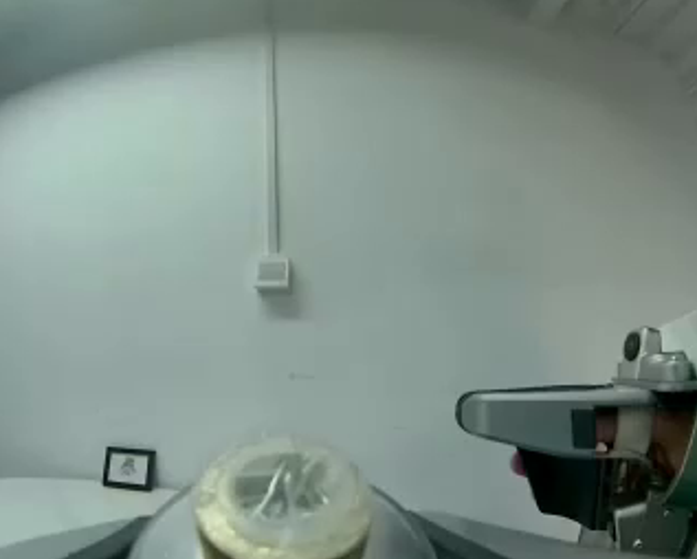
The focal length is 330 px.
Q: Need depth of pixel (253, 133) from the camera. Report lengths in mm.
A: ~969 millimeters
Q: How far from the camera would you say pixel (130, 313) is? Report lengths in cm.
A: ~82.0 centimeters
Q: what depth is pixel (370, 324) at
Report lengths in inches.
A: ~34.9 inches
